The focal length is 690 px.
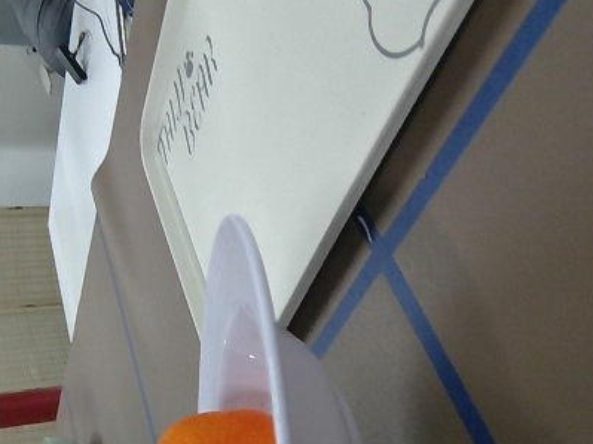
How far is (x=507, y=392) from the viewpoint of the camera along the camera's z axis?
9.64 inches

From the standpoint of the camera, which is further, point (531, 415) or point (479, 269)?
point (479, 269)

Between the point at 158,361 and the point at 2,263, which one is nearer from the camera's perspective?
the point at 158,361

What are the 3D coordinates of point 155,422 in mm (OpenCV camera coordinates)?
(-132, 189, 627)

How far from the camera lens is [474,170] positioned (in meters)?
0.258

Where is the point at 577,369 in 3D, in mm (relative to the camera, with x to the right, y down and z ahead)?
(87, 46, 220)

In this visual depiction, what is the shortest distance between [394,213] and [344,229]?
0.133 feet

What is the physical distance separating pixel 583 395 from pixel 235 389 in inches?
5.55

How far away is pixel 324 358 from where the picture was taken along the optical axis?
13.92 inches

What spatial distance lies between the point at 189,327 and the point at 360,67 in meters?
0.288

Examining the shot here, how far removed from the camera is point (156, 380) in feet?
2.026

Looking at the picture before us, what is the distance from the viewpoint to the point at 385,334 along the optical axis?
0.307 meters

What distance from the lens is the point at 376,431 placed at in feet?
1.034

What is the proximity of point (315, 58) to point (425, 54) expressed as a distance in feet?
0.323

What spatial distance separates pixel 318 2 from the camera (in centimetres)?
34.4

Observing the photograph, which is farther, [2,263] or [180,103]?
[2,263]

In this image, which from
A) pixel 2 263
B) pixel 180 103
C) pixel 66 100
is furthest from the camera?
pixel 2 263

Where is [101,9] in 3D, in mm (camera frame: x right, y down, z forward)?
(-329, -359, 1162)

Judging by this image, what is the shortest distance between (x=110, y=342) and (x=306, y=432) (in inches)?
25.60

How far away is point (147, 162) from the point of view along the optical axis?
22.79 inches

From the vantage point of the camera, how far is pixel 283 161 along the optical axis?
1.249 feet

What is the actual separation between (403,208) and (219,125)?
0.201 meters

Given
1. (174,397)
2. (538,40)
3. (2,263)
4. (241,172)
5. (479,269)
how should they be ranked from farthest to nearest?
(2,263) > (174,397) > (241,172) > (479,269) > (538,40)
